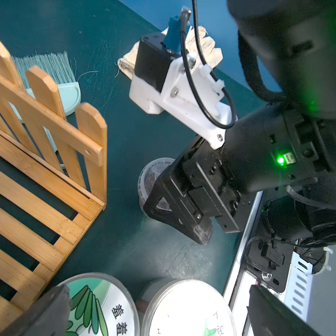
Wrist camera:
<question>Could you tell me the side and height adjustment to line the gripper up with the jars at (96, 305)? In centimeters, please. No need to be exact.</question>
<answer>left by 5 cm, down by 6 cm</answer>
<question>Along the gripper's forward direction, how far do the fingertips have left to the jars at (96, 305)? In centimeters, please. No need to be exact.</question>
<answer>approx. 3 cm</answer>
